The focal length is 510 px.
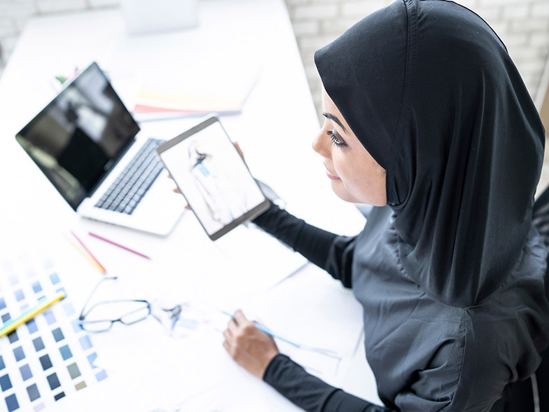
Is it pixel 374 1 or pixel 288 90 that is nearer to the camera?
pixel 288 90

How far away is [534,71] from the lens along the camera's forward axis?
2.20 metres

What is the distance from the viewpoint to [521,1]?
6.47 feet

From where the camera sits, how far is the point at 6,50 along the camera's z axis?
182 centimetres

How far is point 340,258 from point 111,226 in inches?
19.8

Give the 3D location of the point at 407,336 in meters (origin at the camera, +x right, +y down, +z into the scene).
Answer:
(0.21, 0.21, 0.79)

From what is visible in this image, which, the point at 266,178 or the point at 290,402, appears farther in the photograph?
the point at 266,178

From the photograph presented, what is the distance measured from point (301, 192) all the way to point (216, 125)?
248 mm

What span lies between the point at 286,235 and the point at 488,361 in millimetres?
455

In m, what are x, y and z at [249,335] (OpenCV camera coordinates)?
(-0.04, 0.22, 0.88)

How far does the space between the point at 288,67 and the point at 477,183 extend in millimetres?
943

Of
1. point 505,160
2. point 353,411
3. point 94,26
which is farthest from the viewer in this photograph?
point 94,26

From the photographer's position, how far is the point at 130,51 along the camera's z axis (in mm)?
1569

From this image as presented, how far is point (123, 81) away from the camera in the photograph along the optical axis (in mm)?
1459

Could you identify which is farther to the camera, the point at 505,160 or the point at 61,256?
the point at 61,256

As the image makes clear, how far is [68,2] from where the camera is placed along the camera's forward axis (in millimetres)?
1744

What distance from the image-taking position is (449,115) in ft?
2.02

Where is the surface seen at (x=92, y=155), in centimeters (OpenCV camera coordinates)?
(-41, -11, 114)

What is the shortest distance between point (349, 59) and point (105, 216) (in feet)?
2.20

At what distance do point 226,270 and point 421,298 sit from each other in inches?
15.4

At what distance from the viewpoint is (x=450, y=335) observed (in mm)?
726

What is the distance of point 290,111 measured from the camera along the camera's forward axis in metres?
1.34

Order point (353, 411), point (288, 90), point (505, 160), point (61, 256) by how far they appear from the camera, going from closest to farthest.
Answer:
point (505, 160) < point (353, 411) < point (61, 256) < point (288, 90)
